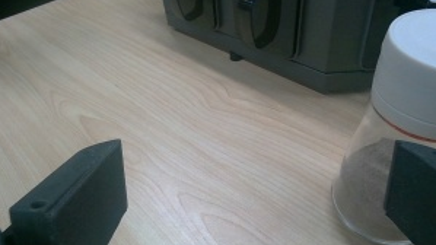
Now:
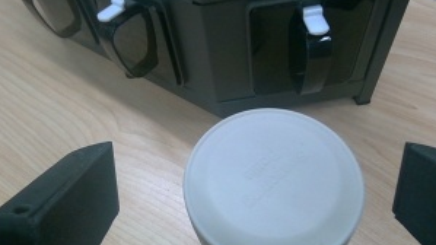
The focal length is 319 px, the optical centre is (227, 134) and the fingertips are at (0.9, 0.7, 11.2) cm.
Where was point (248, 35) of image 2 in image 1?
[369, 5]
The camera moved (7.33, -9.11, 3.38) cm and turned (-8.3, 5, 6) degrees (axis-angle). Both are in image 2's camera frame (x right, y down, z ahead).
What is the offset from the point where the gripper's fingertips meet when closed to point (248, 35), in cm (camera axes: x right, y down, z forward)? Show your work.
In image 1: (369, 5)
Lens distortion: small
Corrected for the turn = (369, 5) rotated by (8.3, -5, -6) degrees = (329, -61)
Parallax in y = -61 − 35 = -96 px
Pixels from centre = -61 − 134 = -195 px
Depth = (focal length × move down − pixels from centre × move ahead) / parallax = (319 × (-9.11) − (-195) × 3.38) / (-96) = (-2906.09 − (-659.1)) / (-96) = -2246.99 / (-96) = 23.4 cm
Right of the camera = (x − centre x) × depth / focal length = (248 − 227) × 23.4 / 319 = 1.5 cm
Down from the camera = (y − centre y) × depth / focal length = (35 − 134) × 23.4 / 319 = -7.3 cm
Offset = (right, down, depth) − fingertips = (1.5, -7.3, 23.4) − (0.9, 0.7, 11.2) = (0.6, -8.0, 12.2) cm
If I closed now, would that point be between the fingertips? no
